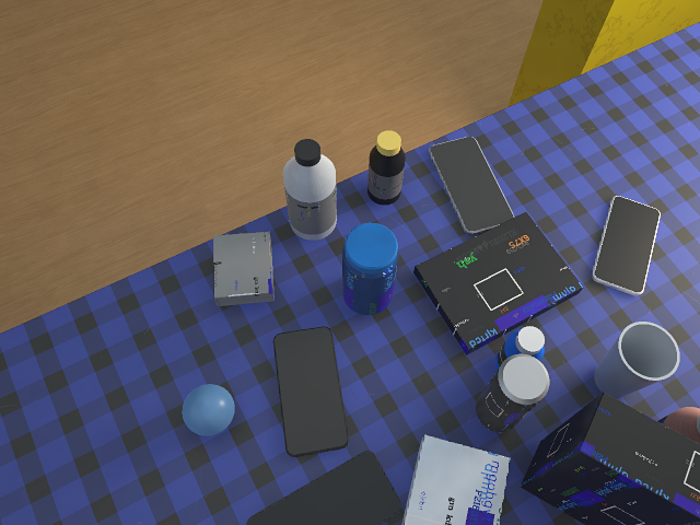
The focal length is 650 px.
Measure the straight-line distance from the spot at pixel [389, 223] to the ball seen at [208, 409]. [mm] Leave out the unit.
342
i need the depth for the spot at pixel [677, 166]
[mm] Leave out the unit.
934
whether the phone seen at [470, 185] is farther from the viewer than the ball seen at [208, 409]
Yes.
between the spot at pixel [372, 493] and the spot at pixel [531, 107] which is further from camera
spot at pixel [531, 107]
From this vantage point, how far off is the box seen at [497, 281]? [mm] Leave out the unit.
823
